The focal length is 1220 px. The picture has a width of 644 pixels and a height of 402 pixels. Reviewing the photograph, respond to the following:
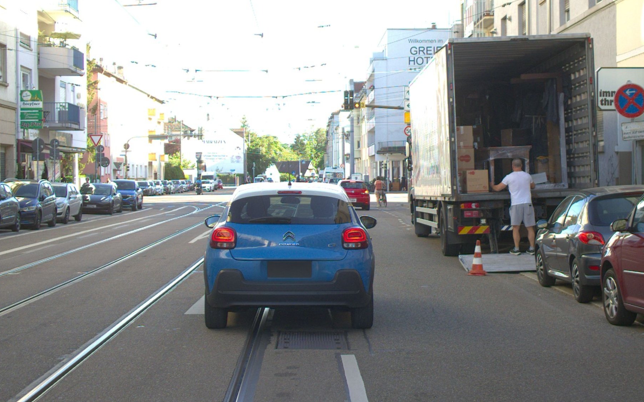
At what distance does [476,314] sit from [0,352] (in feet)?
18.2

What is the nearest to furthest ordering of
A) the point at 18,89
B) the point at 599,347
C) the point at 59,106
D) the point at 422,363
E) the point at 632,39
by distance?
the point at 422,363
the point at 599,347
the point at 632,39
the point at 18,89
the point at 59,106

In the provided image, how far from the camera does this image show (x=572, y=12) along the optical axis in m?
34.5

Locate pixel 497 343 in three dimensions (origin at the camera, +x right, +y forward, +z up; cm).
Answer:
(162, 1124, -131)

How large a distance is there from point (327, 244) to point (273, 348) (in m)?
1.18

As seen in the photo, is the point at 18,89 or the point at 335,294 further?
the point at 18,89

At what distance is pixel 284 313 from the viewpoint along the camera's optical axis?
38.6 feet

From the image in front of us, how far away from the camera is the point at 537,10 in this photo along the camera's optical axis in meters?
39.5

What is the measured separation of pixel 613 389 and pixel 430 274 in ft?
35.0

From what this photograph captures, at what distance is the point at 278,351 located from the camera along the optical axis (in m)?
10.7

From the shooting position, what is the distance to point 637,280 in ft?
40.3

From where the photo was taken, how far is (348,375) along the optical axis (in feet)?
30.5

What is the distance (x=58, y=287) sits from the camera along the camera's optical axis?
17.3 metres

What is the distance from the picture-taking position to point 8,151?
1989 inches

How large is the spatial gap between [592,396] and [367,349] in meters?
2.79

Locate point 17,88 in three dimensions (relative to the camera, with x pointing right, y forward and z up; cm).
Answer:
(-1303, 5215, 477)

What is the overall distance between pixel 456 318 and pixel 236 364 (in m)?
4.00

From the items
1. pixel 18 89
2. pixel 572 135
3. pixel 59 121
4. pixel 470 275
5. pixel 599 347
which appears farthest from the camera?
pixel 59 121

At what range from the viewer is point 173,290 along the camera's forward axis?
16552 millimetres

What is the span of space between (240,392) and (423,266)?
13.0 meters

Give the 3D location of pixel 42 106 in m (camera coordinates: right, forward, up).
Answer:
(-12.46, 54.37, 4.22)

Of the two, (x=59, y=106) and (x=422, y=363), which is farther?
(x=59, y=106)

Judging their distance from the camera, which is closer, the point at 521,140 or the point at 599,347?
the point at 599,347
